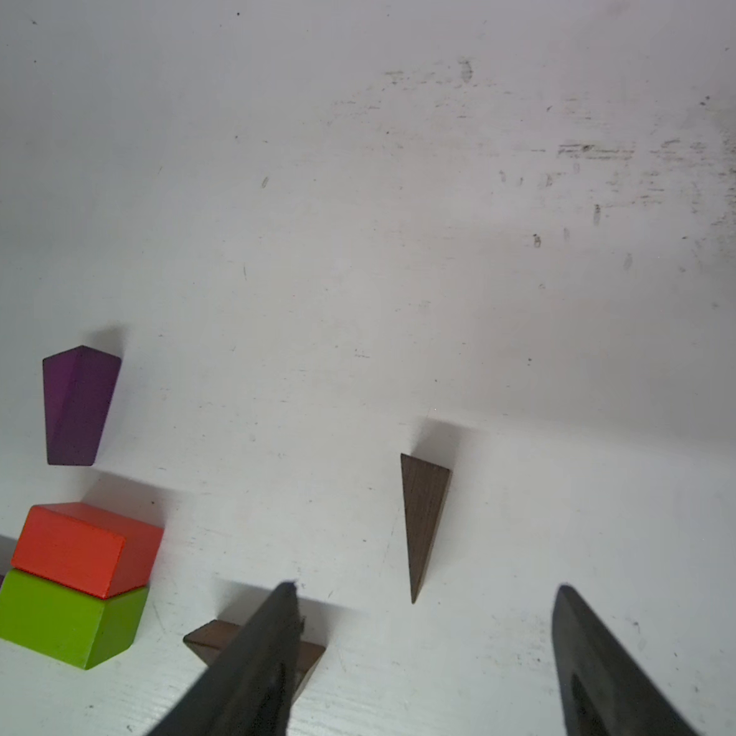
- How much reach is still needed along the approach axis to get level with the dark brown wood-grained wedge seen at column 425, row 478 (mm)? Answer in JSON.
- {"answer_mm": 101}
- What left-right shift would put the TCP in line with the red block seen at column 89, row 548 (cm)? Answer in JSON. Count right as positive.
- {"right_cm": -17.0}
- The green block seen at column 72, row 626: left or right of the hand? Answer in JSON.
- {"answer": "left"}
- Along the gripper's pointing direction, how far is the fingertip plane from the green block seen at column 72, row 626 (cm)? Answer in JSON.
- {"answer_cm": 7.0}
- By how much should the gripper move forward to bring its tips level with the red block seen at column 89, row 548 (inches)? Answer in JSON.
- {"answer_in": 3.6}
